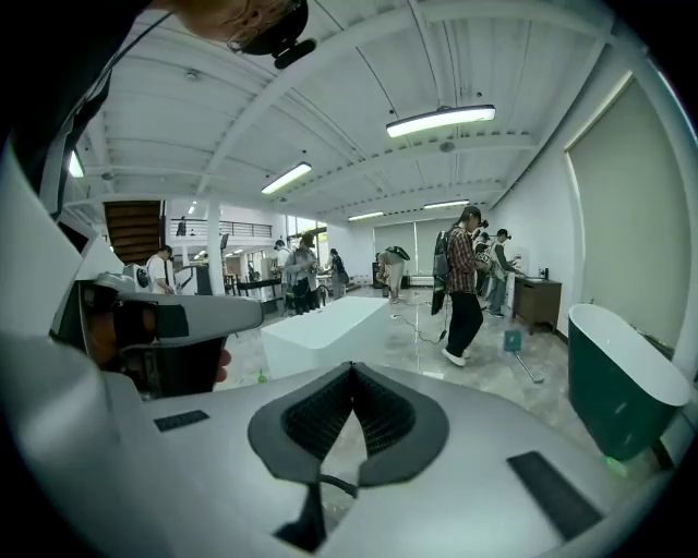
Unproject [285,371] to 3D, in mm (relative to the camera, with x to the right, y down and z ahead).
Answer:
(-588, 797, 1313)

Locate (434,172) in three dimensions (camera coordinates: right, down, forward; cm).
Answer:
(176.8, -231.7, 289.4)

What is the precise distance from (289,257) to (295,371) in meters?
1.514

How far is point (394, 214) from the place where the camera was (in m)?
5.296

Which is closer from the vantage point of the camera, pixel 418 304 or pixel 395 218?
pixel 418 304

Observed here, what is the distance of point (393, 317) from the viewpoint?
319.3 centimetres

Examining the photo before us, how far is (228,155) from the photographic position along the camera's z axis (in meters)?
1.836

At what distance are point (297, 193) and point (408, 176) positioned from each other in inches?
100.20

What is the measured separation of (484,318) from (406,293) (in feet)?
9.291

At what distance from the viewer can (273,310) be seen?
13.328 ft

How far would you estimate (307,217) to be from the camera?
5.029 meters

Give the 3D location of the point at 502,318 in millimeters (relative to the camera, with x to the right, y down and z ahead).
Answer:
(2780, 677, 2365)

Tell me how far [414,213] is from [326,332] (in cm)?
515.3

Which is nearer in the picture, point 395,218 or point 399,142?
point 399,142

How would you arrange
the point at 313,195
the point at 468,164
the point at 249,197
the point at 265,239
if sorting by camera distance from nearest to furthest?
the point at 468,164, the point at 249,197, the point at 313,195, the point at 265,239

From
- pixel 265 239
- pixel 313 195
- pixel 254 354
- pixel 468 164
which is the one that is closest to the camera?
pixel 254 354

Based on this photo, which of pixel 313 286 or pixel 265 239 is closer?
pixel 313 286

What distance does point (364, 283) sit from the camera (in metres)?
6.393

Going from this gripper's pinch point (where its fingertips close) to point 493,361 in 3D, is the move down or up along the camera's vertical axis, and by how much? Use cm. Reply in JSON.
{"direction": "down", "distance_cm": 83.0}

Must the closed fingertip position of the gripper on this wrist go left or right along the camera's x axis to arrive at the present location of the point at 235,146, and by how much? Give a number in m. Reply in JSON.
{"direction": "left", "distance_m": 1.690}

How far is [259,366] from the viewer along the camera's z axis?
5.625 feet

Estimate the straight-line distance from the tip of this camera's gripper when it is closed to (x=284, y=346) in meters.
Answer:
1.336

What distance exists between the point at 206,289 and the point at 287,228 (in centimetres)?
394.1

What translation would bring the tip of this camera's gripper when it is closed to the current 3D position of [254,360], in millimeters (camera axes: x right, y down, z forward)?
(-1244, 964, 1741)

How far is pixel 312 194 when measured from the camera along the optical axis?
390.9 centimetres

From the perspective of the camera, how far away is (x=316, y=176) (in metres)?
3.015

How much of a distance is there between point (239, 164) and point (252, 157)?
0.309 m
